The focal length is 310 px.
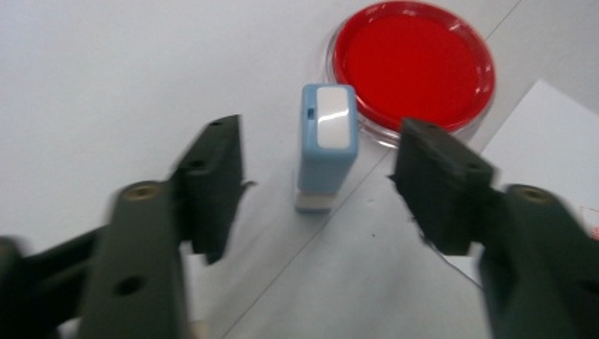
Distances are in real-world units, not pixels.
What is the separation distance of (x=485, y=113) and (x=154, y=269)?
158 millimetres

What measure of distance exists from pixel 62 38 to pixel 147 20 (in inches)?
1.71

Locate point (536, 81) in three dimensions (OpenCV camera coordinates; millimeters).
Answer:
(124, -46, 158)

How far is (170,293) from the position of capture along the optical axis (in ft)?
0.149

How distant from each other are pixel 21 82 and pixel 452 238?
0.641 ft

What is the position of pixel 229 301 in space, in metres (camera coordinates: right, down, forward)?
(-0.026, 0.050, 0.115)

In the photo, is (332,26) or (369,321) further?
(332,26)

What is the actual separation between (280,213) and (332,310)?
42 millimetres

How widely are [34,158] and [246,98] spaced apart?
97 millimetres

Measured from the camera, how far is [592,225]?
13.0 centimetres

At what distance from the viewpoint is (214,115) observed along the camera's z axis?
0.144 metres

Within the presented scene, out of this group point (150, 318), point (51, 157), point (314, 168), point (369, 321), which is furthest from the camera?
point (51, 157)

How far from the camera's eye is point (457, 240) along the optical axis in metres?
0.071

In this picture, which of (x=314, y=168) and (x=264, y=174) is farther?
(x=264, y=174)

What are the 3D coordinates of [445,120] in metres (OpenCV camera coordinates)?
(0.064, -0.021, 0.132)

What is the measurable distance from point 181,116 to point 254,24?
0.066m

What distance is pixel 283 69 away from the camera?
0.510 feet

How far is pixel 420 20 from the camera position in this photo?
0.502 ft

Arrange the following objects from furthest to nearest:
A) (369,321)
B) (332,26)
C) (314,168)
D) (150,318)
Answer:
1. (332,26)
2. (369,321)
3. (314,168)
4. (150,318)

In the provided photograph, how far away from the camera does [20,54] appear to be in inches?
6.04

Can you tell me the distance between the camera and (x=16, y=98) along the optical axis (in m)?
0.144

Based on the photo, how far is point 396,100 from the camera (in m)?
0.135
